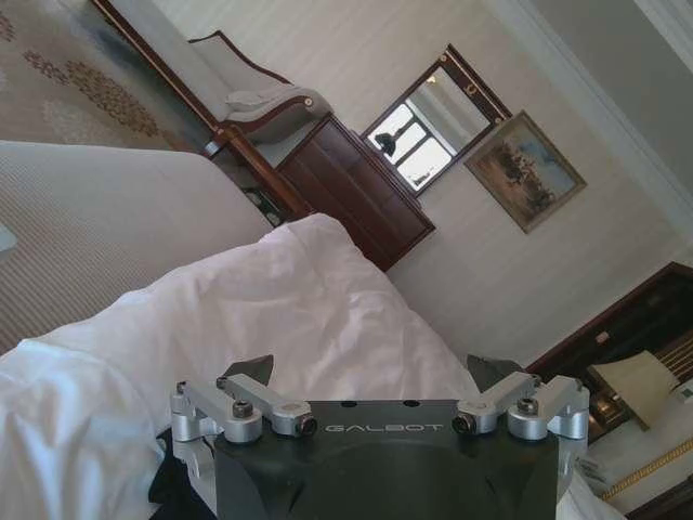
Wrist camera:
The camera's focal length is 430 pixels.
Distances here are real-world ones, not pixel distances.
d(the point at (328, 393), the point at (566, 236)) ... 3.40 m.
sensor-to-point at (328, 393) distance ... 0.73 m.
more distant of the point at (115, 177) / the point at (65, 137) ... The point at (65, 137).
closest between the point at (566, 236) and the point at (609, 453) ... The point at (609, 453).
